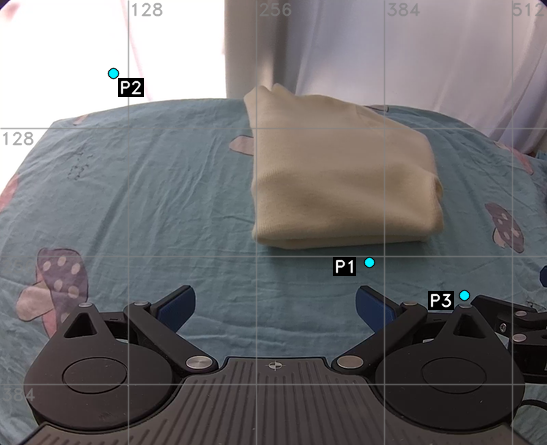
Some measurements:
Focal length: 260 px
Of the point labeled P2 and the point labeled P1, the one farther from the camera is the point labeled P2.
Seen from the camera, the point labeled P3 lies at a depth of 21.0 cm.
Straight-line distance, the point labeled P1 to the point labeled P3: 12.1 cm.
